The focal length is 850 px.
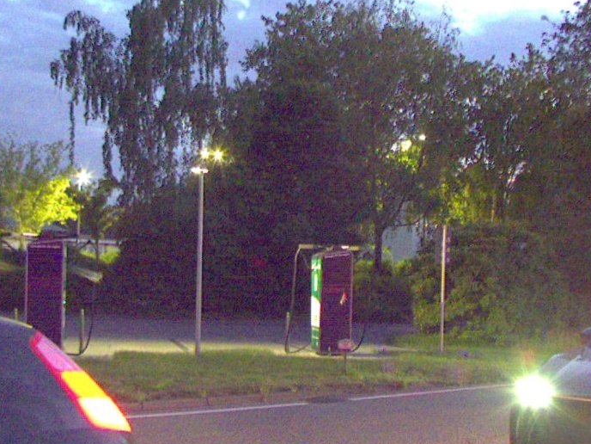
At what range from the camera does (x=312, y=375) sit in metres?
14.6

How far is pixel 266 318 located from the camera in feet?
116

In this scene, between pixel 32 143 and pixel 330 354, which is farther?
pixel 32 143

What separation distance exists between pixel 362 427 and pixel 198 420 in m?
1.93

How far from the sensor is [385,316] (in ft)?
130

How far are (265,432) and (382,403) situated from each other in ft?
10.2

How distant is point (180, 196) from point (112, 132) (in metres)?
4.60

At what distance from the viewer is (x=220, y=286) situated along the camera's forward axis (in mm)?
35167

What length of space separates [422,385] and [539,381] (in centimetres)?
789

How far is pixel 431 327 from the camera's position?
24570 mm

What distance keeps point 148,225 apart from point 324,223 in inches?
316

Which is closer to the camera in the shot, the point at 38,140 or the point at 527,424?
the point at 527,424

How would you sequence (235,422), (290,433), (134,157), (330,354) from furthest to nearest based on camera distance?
(134,157) → (330,354) → (235,422) → (290,433)

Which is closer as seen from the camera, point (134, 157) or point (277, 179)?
point (134, 157)

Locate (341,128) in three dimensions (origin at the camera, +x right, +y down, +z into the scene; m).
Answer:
(1.88, -3.75, 36.85)

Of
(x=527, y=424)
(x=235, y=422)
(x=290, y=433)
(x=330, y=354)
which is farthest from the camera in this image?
(x=330, y=354)

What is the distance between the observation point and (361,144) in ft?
130

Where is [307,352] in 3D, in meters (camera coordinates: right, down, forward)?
(0.25, 2.78, 18.82)

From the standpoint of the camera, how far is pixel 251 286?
35.7 metres

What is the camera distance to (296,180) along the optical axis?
136 feet

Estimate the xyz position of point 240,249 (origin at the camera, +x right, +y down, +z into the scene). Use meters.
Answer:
(-2.34, 1.09, 35.90)

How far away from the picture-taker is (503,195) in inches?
2253

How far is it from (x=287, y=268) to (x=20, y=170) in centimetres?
4391
